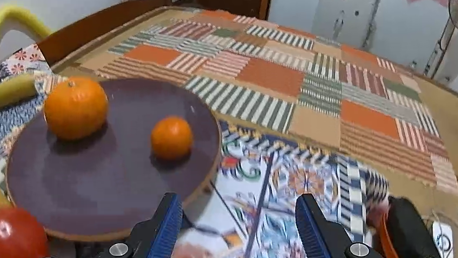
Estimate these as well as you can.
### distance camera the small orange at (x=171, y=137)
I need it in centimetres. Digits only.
19.1

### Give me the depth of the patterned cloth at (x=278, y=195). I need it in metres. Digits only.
0.205

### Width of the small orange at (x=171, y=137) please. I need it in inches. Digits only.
1.3

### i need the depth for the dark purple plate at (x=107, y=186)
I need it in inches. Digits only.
7.0

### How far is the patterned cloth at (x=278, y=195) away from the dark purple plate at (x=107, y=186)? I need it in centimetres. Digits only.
13.6

